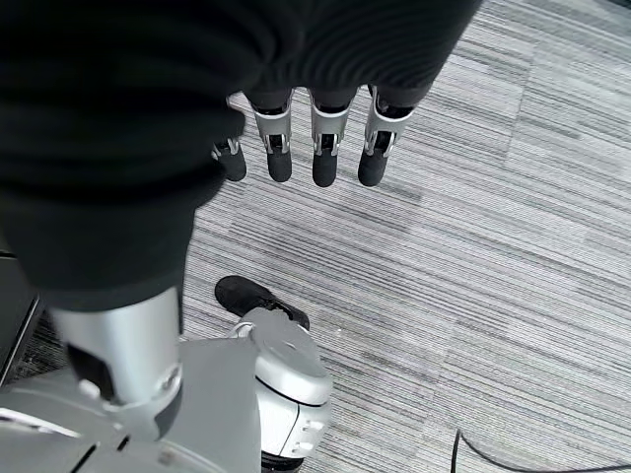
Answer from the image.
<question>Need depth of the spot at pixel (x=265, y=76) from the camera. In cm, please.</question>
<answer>Approximately 7.9 cm.</answer>
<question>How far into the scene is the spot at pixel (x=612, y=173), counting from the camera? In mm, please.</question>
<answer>Approximately 602 mm.</answer>
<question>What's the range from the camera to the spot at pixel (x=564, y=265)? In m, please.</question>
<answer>Approximately 0.570 m.</answer>
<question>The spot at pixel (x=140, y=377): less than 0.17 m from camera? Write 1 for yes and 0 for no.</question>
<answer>1</answer>
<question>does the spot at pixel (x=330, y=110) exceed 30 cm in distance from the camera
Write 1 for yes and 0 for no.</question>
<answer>0</answer>
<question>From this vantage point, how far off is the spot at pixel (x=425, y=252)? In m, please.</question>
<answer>Approximately 0.574 m.</answer>
